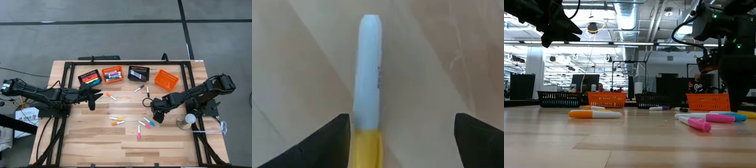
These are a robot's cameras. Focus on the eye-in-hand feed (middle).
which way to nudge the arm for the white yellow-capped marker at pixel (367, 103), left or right That's left.
